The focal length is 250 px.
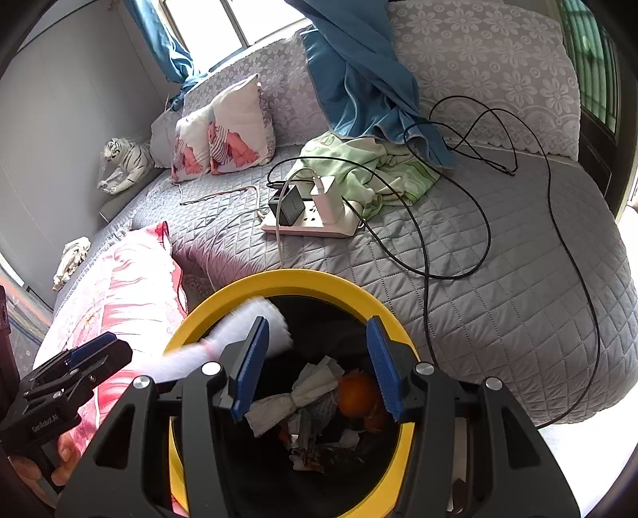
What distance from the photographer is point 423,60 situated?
46.2cm

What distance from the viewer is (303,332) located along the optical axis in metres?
0.272

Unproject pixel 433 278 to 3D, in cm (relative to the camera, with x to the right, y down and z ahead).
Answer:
(15.1, 2.6, 29.8)

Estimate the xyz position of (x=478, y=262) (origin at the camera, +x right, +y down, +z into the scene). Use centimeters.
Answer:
(22.0, 0.5, 28.8)

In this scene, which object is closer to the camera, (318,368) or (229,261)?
(318,368)

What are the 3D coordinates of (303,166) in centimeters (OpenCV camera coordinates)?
(-3.4, -20.5, 51.9)

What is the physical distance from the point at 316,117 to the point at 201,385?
89.5cm

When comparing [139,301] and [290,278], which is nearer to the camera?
[290,278]

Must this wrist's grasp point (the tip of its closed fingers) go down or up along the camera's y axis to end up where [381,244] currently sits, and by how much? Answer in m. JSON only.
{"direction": "up", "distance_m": 0.058}

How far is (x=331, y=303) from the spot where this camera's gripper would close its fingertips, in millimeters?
97

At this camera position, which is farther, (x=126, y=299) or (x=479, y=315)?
(x=126, y=299)

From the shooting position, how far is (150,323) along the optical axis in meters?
0.316

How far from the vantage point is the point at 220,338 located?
199 millimetres

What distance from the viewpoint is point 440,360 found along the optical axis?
0.240m

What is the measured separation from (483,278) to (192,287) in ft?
2.279

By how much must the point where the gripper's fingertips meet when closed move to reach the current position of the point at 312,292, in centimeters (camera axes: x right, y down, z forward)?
(-0.7, -0.4, 10.3)

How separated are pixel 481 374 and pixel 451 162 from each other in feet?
1.390

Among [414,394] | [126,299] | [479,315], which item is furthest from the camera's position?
[126,299]

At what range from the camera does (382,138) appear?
1.518ft

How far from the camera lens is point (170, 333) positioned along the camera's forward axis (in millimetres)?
331

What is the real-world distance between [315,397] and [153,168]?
91.67 inches

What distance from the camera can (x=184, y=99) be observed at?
1.199 m

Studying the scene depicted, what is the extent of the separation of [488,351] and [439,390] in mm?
222

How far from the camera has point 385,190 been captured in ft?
1.412

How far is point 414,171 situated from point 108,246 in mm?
1645

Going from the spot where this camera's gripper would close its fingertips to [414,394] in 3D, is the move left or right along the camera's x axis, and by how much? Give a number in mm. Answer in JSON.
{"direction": "right", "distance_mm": 30}

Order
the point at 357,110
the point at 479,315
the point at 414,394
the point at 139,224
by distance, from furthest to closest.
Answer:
1. the point at 139,224
2. the point at 357,110
3. the point at 479,315
4. the point at 414,394
